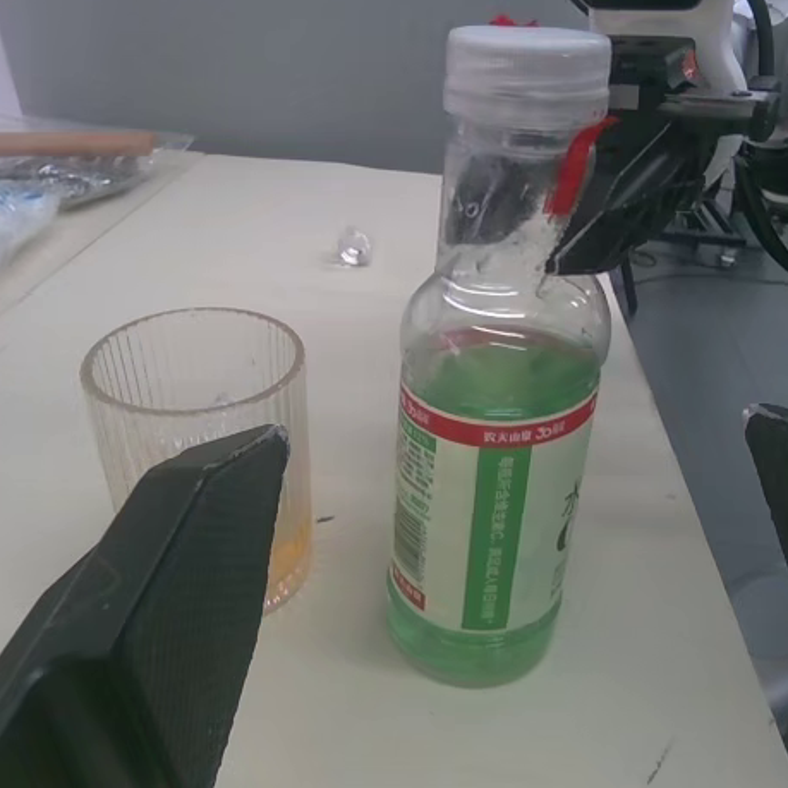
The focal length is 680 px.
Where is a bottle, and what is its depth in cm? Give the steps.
Location: (507, 340)
Edge pixels: (404, 351), (601, 362)
Apparent size = sqrt((601 - 404)^2 + (362 - 351)^2) = 197 px
Real size ≈ 5.3 cm
Depth = focal length * real size / apparent size = 680 * 5.3 / 197 = 18.3 cm
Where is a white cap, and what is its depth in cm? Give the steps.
Location: (514, 76)
Edge pixels: (447, 73), (608, 81)
Apparent size = sqrt((608 - 447)^2 + (81 - 73)^2) = 161 px
Real size ≈ 3.6 cm
Depth = focal length * real size / apparent size = 680 * 3.6 / 161 = 15.2 cm
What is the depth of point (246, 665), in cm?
8.0
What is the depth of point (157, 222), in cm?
54.2
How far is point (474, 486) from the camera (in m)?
0.185
